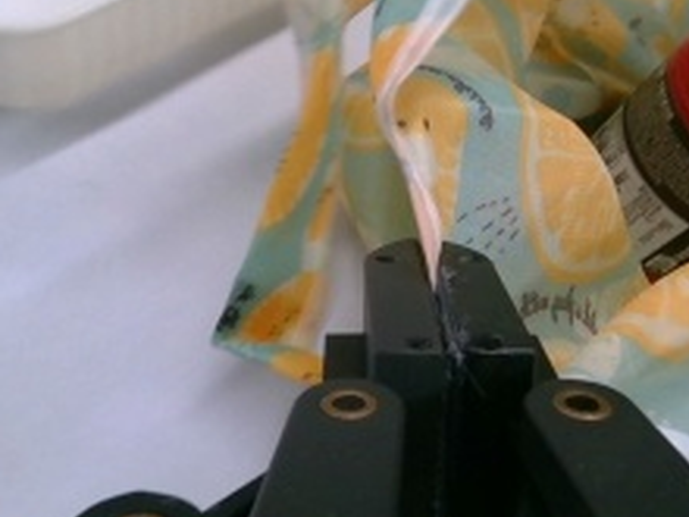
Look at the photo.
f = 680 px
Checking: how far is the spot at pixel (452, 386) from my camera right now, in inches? 3.3 in or so.
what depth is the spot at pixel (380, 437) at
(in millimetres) About 68 mm.
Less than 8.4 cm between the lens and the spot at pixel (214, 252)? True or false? false
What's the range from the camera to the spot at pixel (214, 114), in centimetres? It's roughly 22.3 cm from the lens.
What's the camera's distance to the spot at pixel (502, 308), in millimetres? 90 mm or so.
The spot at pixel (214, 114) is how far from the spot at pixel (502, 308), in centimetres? Somewhere around 15.7 cm.
